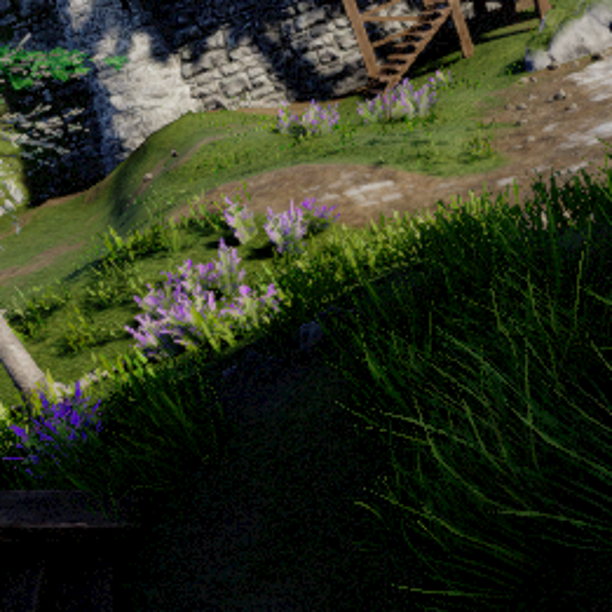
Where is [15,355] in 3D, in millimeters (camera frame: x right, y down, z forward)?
(-3118, 493, 7974)

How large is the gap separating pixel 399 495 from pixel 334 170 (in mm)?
10794

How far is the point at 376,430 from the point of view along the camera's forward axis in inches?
147

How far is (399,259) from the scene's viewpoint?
691 centimetres

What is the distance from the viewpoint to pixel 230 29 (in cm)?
2332

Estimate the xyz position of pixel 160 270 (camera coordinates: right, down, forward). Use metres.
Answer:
(-2.20, -0.57, 11.20)

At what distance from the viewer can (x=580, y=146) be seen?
1137 cm

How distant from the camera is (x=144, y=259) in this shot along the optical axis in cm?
1171

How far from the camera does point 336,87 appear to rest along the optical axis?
2357 cm

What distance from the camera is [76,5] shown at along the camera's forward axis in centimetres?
2177

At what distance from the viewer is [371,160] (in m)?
13.4

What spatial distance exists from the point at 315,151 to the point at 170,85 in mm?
9578

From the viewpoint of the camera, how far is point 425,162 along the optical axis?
1276 centimetres

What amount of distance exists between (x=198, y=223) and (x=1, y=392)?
4.30 meters

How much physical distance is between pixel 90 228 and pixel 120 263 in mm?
9503

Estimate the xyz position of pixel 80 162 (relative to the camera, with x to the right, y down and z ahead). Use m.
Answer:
(-8.07, -5.20, 26.25)
